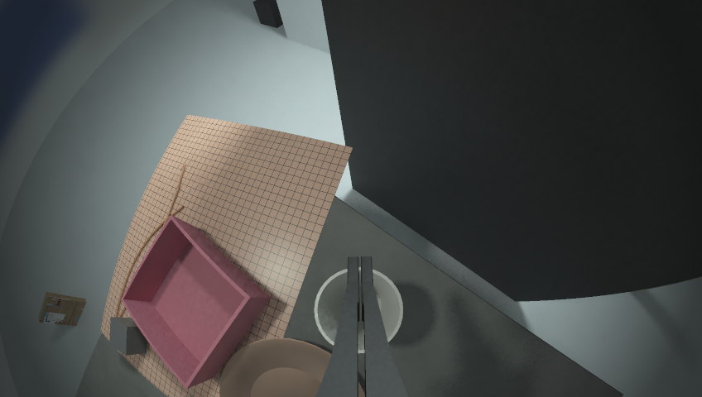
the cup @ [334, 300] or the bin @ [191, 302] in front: The cup
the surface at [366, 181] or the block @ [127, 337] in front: The block @ [127, 337]
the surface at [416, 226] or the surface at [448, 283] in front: The surface at [448, 283]
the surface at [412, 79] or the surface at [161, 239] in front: The surface at [161, 239]
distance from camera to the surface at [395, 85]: 47.2 cm
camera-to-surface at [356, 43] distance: 43.5 cm
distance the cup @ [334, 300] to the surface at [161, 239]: 26.3 cm
